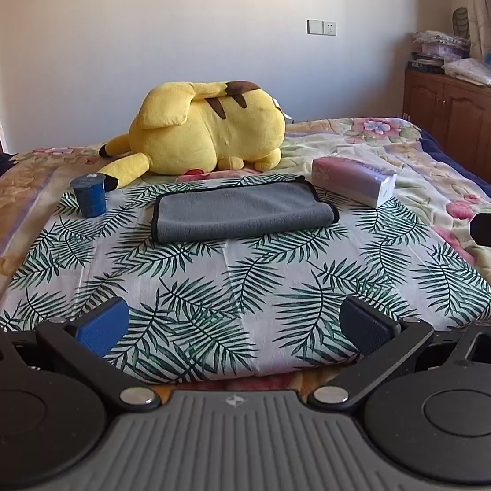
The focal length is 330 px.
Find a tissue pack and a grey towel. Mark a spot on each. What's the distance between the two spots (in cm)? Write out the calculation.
Tissue pack: pixel (355, 182), depth ≈ 57.8 cm
Grey towel: pixel (240, 212), depth ≈ 54.3 cm
Difference in the image plane ≈ 22.1 cm
Depth difference = 57.8 - 54.3 = 3.5 cm
Straight-line distance = √(difference in the image plane² + depth difference²) = √(22.1² + 3.5²) = 22.4 cm
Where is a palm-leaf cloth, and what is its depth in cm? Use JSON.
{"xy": [234, 284], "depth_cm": 40.0}
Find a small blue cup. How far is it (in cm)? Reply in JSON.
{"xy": [89, 195], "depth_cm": 53.4}
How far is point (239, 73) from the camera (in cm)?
163.4
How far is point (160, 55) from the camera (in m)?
1.525
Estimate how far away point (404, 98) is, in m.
1.771
